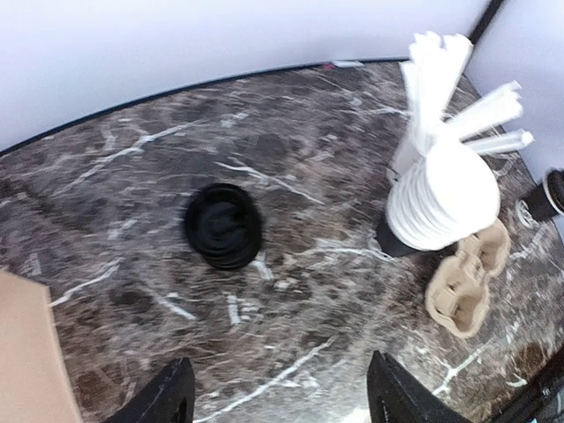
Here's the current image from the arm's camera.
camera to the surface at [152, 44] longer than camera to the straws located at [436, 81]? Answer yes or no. yes
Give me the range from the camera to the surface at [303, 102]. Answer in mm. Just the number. 512
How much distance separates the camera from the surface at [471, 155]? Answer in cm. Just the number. 25.9
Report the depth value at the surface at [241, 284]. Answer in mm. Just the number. 385
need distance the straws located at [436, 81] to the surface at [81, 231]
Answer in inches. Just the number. 20.3
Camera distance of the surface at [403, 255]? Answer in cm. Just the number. 36.6
